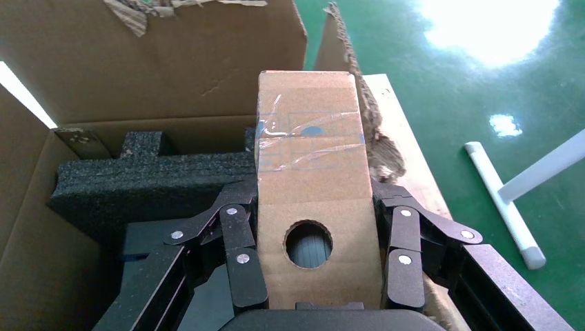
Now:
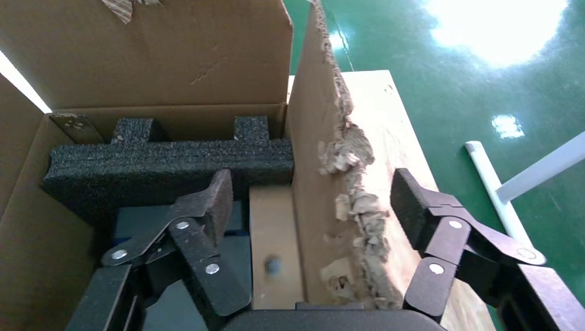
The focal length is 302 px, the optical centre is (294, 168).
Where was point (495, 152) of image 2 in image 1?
[495, 152]
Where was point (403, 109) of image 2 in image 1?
[403, 112]
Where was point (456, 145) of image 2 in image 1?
[455, 146]
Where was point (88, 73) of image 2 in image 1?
[96, 87]
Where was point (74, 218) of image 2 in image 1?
[82, 236]
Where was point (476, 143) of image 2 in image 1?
[475, 144]
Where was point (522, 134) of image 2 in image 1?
[521, 133]
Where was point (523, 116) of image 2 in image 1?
[522, 115]
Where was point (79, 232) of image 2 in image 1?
[87, 250]
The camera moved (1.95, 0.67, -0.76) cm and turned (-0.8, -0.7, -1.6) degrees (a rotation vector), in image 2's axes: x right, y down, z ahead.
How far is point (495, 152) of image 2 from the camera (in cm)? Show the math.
Match in image 1: (495, 152)
Lens distortion: small
Corrected for the turn = (495, 152) rotated by (0.8, 0.7, 1.6) degrees = (501, 153)
Parallax in x = 501 - 495 = 6 px, too small to triangulate
Depth by eye ~ 137.7 cm
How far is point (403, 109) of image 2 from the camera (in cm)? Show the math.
Match in image 1: (403, 112)
Lens distortion: small
Corrected for the turn = (403, 112) rotated by (0.8, 0.7, 1.6) degrees = (409, 111)
Parallax in x = 409 - 403 = 6 px, too small to triangulate
Depth by eye ~ 135.3 cm
